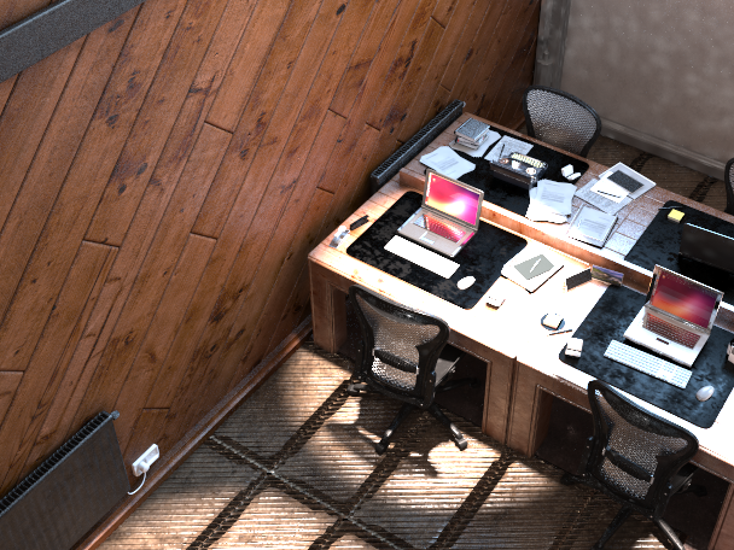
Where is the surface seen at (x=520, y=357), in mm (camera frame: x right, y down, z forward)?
(800, 429, 5555)

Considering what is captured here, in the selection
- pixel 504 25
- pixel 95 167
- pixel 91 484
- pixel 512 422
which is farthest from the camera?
pixel 504 25

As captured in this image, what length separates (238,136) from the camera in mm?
5317

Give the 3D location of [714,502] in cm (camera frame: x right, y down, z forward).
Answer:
(187, 123, 575)

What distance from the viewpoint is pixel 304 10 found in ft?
17.5

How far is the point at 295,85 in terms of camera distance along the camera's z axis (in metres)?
5.54

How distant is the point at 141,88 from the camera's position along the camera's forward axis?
460cm

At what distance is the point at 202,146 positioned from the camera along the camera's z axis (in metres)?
5.11

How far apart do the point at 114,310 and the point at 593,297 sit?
8.33 ft

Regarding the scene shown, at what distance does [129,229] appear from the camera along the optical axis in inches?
194

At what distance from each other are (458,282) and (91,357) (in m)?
2.00

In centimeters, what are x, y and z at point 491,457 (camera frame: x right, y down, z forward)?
(70, 102, 601)

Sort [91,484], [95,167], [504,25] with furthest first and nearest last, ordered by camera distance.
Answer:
[504,25], [91,484], [95,167]

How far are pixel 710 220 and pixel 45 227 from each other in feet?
12.6

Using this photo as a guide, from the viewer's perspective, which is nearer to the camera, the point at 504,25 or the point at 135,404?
the point at 135,404

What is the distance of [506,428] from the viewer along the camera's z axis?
598 centimetres

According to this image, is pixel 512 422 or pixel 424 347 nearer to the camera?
pixel 424 347

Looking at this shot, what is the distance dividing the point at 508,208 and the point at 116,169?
259 cm

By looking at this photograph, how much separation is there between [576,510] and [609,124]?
3.43 m

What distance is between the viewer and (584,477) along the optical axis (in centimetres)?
539

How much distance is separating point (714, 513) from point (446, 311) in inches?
70.5

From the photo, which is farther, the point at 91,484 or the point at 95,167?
the point at 91,484

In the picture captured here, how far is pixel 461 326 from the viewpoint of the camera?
18.8 feet
